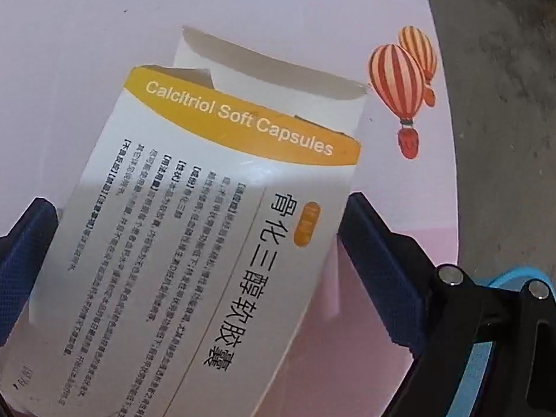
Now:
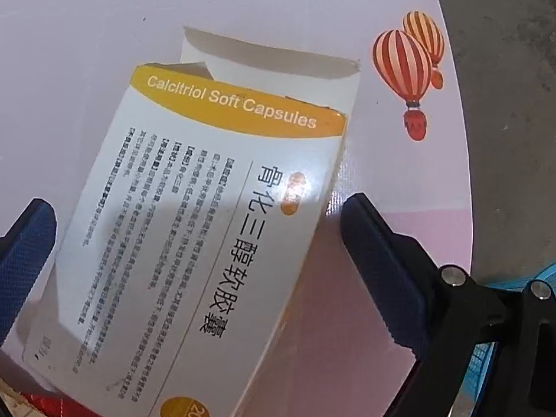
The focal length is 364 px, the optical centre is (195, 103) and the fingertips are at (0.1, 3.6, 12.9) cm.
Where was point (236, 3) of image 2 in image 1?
[227, 3]
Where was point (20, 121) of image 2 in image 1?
out of view
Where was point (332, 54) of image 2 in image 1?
[340, 73]
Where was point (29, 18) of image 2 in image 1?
out of view
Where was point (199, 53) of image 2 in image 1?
[198, 57]
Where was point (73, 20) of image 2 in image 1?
[43, 7]
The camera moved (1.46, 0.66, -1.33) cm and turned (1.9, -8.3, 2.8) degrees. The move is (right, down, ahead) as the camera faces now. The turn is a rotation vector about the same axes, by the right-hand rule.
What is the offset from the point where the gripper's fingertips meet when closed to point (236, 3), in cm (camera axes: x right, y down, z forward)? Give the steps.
In image 1: (227, 3)
Lens distortion: small
With the camera's turn undone = (227, 3) rotated by (-1.9, 8.3, -2.8) degrees = (276, 11)
Disparity in x = 276 - 236 = 40 px
Pixels from centre = 276 - 195 = 81 px
Depth = (focal length * move right - pixels from centre * move ahead) / disparity = (364 * 1.46 - 81 * (-1.33)) / 40 = (531.44 - (-107.73)) / 40 = 639.17 / 40 = 16.0 cm
Right of the camera = (x - centre x) * depth / focal length = (236 - 195) * 16.0 / 364 = 1.8 cm
Down from the camera = (y - centre y) * depth / focal length = (3 - 103) * 16.0 / 364 = -4.4 cm
Offset = (right, down, depth) - fingertips = (1.8, -4.4, 16.0) - (0.1, 3.6, 12.9) = (1.7, -8.0, 3.1) cm
Between the fingers? no
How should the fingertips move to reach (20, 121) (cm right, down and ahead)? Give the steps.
In image 1: out of view, so can't triangulate
Estimated depth: about 16.5 cm
Right of the camera: about -8.6 cm
Down from the camera: about 0.9 cm
Offset = (right, down, depth) - fingertips = (-8.6, 0.9, 16.5) - (0.1, 3.6, 12.9) = (-8.7, -2.7, 3.6) cm
Between the fingers? no
